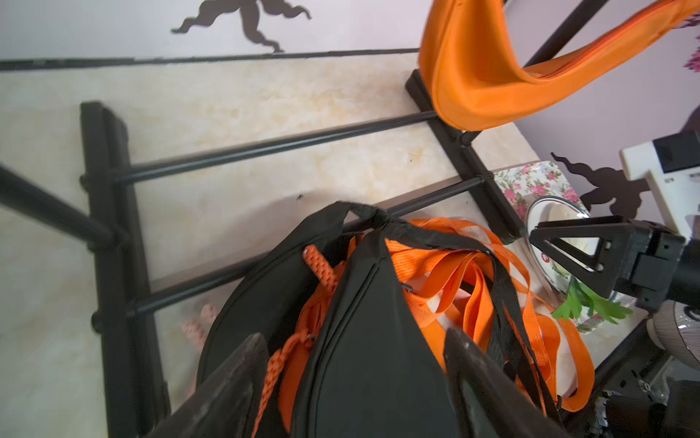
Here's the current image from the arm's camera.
Prompt: So how far is the plate located at (537, 213) from pixel (213, 176)? Reply in plain English.
Response: The direct distance between the plate located at (537, 213) and pixel (213, 176) works out to 591 mm.

Prompt: Camera distance of the plate located at (537, 213)? Reply in plain English.
Response: The plate located at (537, 213) is at a depth of 487 mm.

Prompt: What's the depth to pixel (211, 161)? Reply in plain English.
Response: The distance from the camera to pixel (211, 161) comes out to 353 mm.

Prompt: Give me the depth of pixel (213, 176). Reply in plain English.
Response: The camera is separated from pixel (213, 176) by 360 mm.

Prompt: Depth reading at pixel (133, 64)? Reply in plain English.
Response: The estimated depth of pixel (133, 64) from the camera is 405 mm.

